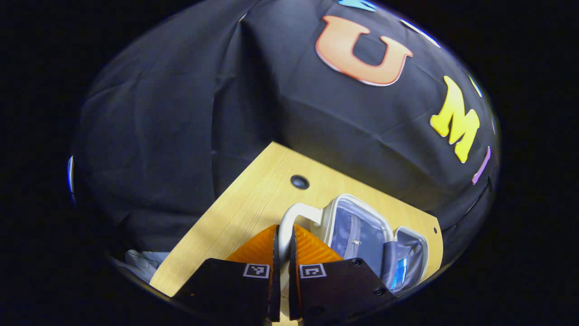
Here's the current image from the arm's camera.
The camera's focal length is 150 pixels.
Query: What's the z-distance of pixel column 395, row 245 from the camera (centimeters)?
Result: 18.3 centimeters.
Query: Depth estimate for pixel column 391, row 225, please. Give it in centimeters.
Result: 34.7 centimeters.
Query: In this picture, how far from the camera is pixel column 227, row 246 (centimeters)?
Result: 17.8 centimeters.
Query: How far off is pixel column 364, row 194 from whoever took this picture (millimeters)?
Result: 428 millimeters.
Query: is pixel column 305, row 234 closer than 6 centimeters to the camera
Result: No.
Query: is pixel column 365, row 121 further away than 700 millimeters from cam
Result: No.
